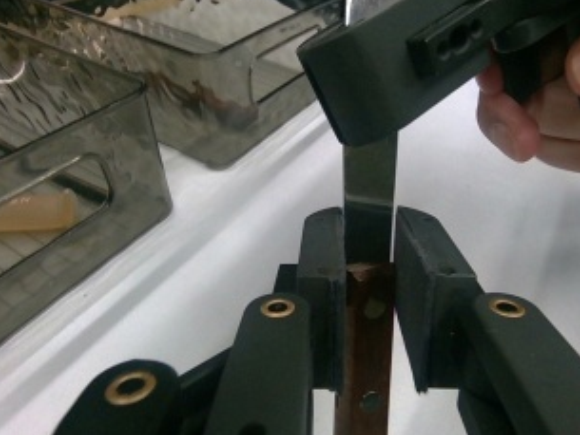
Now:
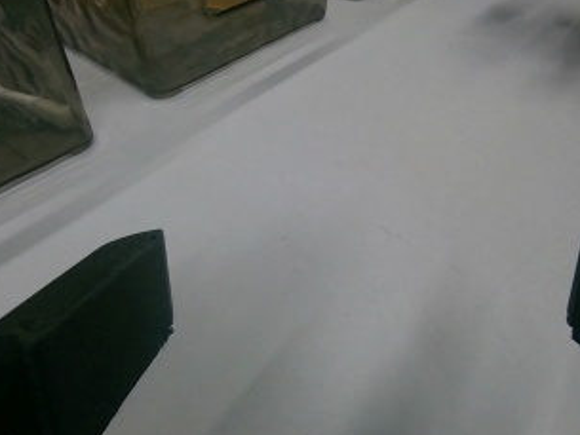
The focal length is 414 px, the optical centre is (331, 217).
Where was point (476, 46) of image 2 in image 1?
hidden
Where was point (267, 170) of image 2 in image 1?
out of view
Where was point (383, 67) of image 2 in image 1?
[229, 298]
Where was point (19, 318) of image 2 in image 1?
on the gripper
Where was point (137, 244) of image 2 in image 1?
on the gripper
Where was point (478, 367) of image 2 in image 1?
out of view
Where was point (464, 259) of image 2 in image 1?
out of view
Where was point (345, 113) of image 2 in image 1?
hidden
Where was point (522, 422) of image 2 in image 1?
out of view
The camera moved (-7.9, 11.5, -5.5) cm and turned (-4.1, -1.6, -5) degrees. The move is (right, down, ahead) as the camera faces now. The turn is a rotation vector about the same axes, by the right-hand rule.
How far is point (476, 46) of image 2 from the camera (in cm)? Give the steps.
Same point in image 1: hidden, so can't triangulate
Estimated depth ≈ 29.4 cm
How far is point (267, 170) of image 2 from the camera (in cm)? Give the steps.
Same point in image 1: out of view, so can't triangulate
Estimated depth ≈ 18.8 cm
